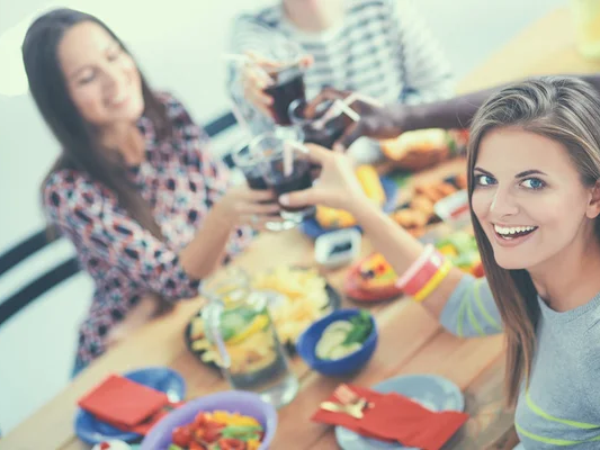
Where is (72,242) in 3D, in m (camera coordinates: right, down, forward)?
(-0.68, 0.05, 2.31)

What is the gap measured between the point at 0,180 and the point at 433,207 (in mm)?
3030

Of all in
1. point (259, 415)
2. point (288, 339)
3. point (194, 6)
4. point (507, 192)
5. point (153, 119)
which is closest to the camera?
point (507, 192)

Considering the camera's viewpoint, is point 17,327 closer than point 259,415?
No

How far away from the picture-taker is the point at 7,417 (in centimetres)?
336

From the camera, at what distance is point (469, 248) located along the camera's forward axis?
174 centimetres

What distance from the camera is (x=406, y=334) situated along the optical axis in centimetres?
163

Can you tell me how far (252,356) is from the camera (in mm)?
1538

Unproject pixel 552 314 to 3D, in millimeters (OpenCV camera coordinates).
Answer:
(386, 137, 1171)

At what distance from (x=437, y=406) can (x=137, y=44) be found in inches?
156

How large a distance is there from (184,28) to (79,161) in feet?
10.2

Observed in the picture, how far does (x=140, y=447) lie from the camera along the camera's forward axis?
154cm

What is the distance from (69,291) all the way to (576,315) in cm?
334

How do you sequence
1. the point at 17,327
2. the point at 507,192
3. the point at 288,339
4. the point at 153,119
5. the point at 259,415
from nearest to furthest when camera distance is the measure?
the point at 507,192
the point at 259,415
the point at 288,339
the point at 153,119
the point at 17,327

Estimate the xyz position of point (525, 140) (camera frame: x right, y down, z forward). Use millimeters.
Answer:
(311, -118, 1059)

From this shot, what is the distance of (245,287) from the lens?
1.58 m

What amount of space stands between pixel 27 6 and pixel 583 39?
9.82 feet

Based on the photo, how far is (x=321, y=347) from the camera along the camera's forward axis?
160 cm

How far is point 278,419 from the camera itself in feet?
4.92

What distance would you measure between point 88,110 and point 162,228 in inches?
16.6

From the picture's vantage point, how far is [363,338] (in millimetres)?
1582

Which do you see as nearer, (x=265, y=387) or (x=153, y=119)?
(x=265, y=387)

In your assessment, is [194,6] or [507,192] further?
[194,6]
